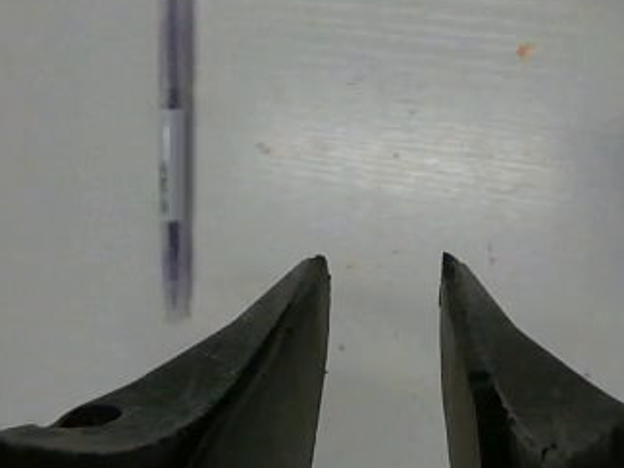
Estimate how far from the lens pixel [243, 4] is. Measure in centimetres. 27.3 cm
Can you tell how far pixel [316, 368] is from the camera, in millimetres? 133 mm
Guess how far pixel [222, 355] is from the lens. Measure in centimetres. 9.9 cm
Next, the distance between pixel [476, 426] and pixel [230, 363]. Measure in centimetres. 3.5 cm
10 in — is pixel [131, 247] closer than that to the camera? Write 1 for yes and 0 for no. 0
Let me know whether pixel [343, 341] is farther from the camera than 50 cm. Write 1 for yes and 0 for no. 0
